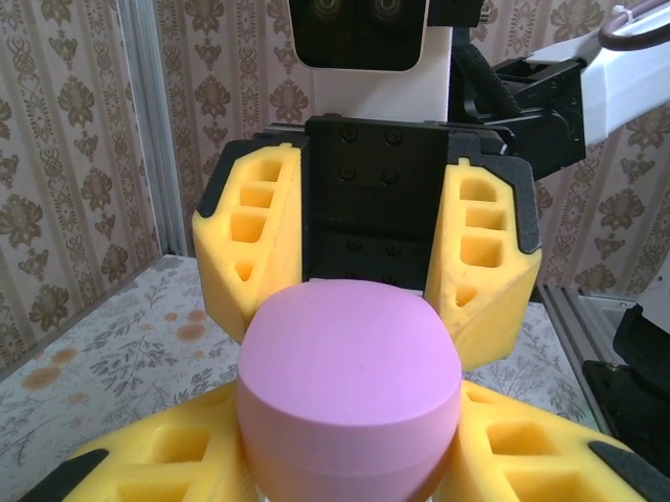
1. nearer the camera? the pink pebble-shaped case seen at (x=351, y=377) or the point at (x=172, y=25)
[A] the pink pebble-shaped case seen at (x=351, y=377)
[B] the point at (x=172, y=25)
A
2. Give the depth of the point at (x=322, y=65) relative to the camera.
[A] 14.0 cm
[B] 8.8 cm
A
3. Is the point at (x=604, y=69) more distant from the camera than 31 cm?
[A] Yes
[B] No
B
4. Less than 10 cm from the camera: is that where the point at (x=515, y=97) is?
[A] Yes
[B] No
B
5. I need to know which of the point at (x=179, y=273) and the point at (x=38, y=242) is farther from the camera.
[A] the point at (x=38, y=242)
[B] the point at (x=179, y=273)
B
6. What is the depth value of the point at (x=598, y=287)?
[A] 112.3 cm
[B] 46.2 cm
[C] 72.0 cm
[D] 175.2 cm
C
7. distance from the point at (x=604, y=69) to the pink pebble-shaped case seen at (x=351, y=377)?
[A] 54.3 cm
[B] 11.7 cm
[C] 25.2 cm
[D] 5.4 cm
C
